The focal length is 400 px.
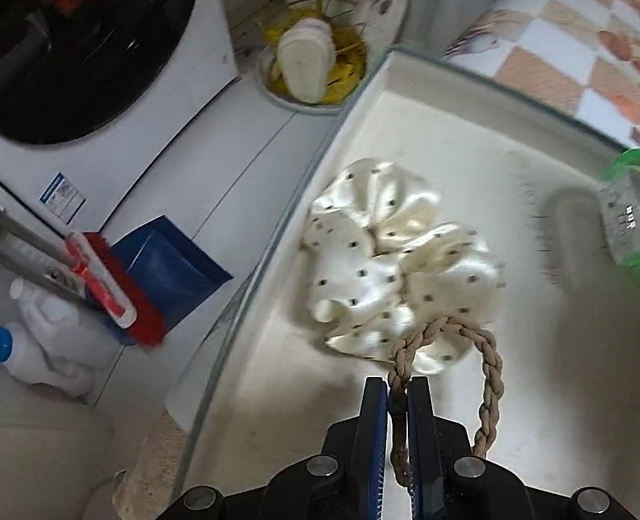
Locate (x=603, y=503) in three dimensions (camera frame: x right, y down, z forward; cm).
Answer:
(5.1, 4.6, 4.9)

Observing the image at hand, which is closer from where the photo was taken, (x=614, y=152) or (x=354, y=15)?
(x=614, y=152)

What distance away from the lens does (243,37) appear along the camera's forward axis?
3.540 feet

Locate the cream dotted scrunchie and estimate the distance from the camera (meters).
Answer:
[394,260], 0.140 meters

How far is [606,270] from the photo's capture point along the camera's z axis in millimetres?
174

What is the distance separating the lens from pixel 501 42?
0.820ft

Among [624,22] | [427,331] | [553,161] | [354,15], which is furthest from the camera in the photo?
[354,15]

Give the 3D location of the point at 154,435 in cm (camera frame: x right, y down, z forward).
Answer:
(-8.5, 8.2, 16.8)

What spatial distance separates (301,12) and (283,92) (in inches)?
11.21

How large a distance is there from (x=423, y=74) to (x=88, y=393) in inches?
34.10

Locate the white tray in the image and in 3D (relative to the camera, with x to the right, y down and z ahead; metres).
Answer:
(458,119), at (0.079, -0.085, 0.213)

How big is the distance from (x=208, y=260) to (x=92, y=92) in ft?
1.395

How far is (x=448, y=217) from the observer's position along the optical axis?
0.188 meters

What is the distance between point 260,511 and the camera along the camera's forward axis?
62 millimetres

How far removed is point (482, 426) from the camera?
0.119m

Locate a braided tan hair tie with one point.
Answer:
[458, 363]

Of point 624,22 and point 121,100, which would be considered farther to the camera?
point 121,100

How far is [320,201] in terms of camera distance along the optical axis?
0.175 m

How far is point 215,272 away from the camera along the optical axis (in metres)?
0.811

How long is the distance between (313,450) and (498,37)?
1.017 feet
